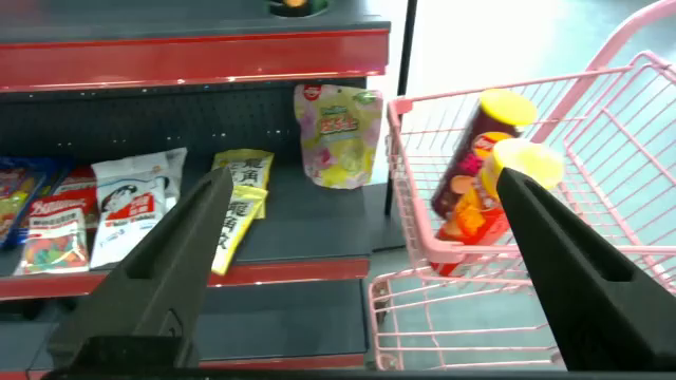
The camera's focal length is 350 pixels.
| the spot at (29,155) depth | 77 cm. |
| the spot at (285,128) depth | 75 cm. |
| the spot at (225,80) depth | 33 cm. |
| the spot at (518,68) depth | 217 cm. |
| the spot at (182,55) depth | 31 cm. |
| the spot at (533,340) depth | 104 cm. |
